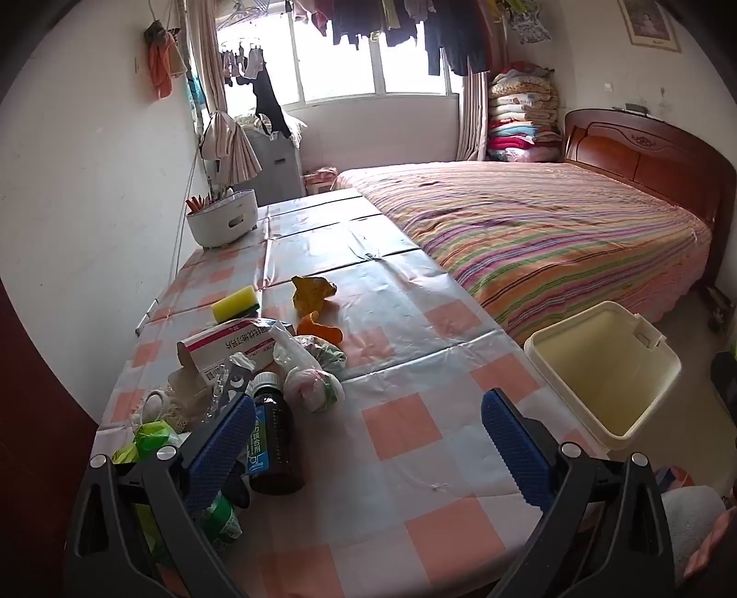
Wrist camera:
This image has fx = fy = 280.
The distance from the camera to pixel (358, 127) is two hundred thirty centimetres.
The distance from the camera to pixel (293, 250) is fifty-nine centimetres.
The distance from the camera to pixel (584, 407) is nineteen centimetres.
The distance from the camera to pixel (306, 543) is fifteen centimetres.
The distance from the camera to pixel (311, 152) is two hundred thirty-three centimetres.
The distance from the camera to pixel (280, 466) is seventeen centimetres.
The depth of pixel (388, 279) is forty-four centimetres.
